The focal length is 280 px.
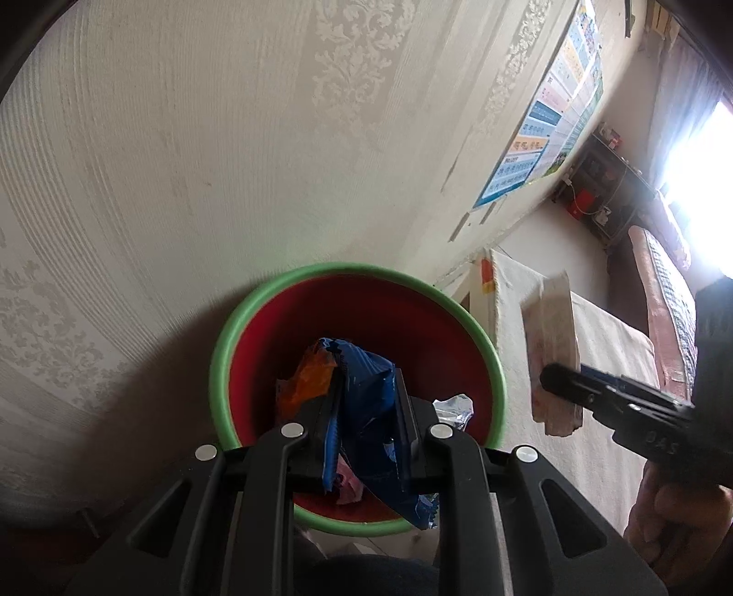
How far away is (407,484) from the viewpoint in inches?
2.61

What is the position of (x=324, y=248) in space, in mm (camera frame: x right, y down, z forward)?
(-44, -63, 285)

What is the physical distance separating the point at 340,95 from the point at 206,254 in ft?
0.477

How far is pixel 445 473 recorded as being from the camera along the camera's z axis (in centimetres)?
6.5

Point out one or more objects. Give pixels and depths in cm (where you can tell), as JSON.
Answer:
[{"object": "bin", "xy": [238, 330], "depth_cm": 20.0}, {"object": "crumpled blue wrapper", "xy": [367, 394], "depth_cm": 10.1}, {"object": "pale patterned wall", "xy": [193, 151], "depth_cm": 11.4}, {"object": "orange wrapper", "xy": [305, 381]}, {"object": "blue chart", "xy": [545, 129]}]

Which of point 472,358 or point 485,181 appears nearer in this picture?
point 472,358

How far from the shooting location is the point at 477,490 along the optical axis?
5.3 centimetres

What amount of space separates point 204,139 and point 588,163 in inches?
103.47

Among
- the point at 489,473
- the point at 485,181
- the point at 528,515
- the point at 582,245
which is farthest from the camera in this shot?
the point at 582,245

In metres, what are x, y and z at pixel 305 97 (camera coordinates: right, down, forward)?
(-0.038, -0.131, 0.135)

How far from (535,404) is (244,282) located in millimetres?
247

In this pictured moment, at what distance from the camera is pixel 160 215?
0.125m

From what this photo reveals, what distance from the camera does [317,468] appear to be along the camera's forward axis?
6.8cm

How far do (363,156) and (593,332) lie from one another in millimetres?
443

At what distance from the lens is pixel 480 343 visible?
0.812 ft

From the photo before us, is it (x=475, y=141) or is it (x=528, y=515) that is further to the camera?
(x=475, y=141)

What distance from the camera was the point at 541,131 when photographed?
487 mm

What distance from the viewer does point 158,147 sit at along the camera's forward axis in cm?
9.5
